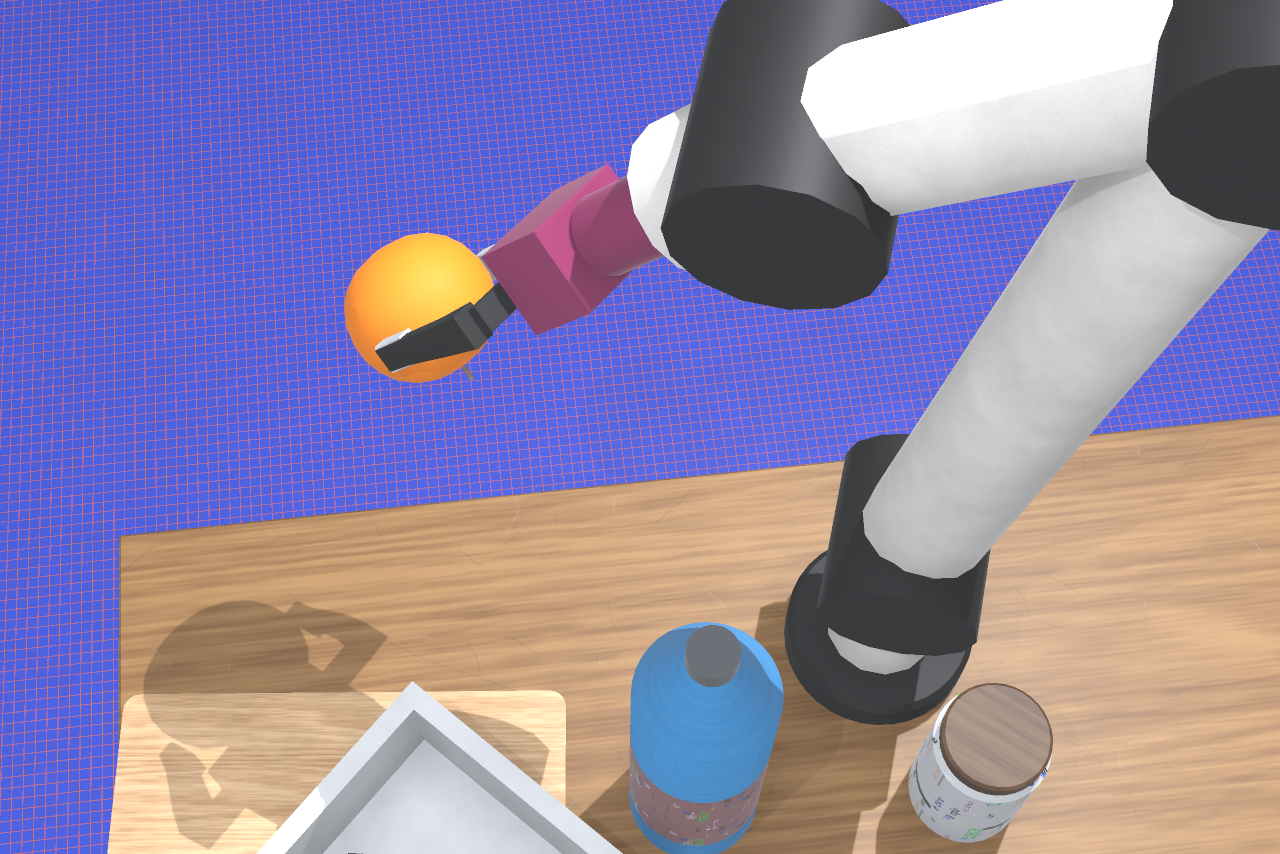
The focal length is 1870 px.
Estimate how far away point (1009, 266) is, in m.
2.224
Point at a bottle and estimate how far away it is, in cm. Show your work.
Pixel: (701, 736)
Edge pixels: (630, 736), (774, 739)
Span in the image = √((774 − 630)² + (739 − 736)²) = 144 px
True span ≈ 8.5 cm
Depth = focal length × true span ÷ span in the image = 1870 × 8.5 ÷ 144 = 110.4 cm
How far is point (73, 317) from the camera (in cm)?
218.3
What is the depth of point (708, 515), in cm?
137.2
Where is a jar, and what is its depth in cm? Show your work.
Pixel: (980, 762)
Edge pixels: (933, 727), (1027, 797)
Span in the image = √((1027 − 933)² + (797 − 727)²) = 117 px
True span ≈ 7.2 cm
Depth = focal length × true span ÷ span in the image = 1870 × 7.2 ÷ 117 = 115.1 cm
